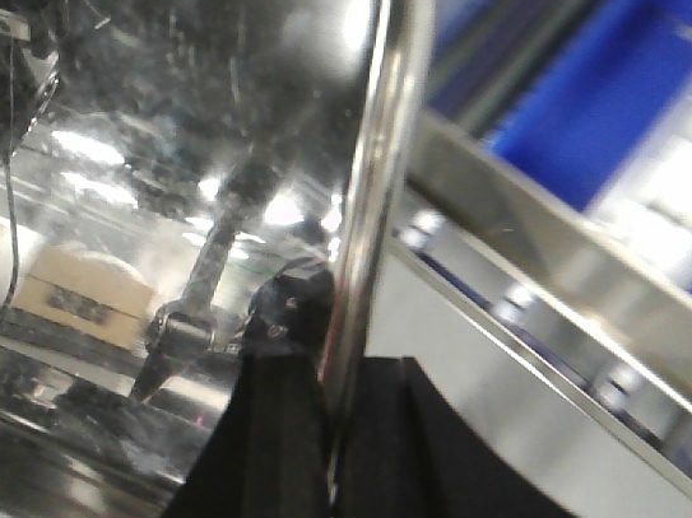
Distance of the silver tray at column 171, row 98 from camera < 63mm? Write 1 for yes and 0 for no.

0

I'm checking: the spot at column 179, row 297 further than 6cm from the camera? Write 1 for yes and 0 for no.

1

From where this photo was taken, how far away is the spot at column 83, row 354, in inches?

6.1in

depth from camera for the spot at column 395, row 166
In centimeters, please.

12.3cm

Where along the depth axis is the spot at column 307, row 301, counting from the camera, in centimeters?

13.2cm

